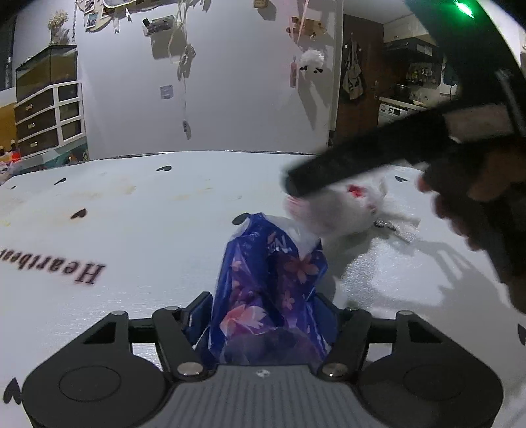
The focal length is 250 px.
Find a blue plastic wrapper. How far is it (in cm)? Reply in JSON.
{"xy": [263, 321], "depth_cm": 10.7}
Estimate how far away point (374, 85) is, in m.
2.40
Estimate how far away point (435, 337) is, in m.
0.07
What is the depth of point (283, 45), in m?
0.70
